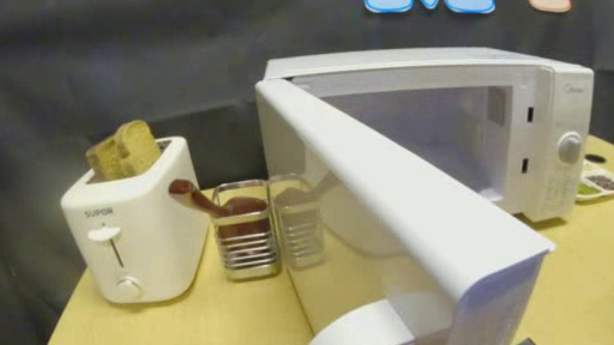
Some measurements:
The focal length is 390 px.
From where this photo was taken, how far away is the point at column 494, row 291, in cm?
I'd estimate 8.5 centimetres.
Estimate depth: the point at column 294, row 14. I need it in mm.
Looks like 704 millimetres.
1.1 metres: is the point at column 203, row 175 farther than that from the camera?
no
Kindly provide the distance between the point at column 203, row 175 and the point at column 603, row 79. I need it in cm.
113.8 centimetres or so.
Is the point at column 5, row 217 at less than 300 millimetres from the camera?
no
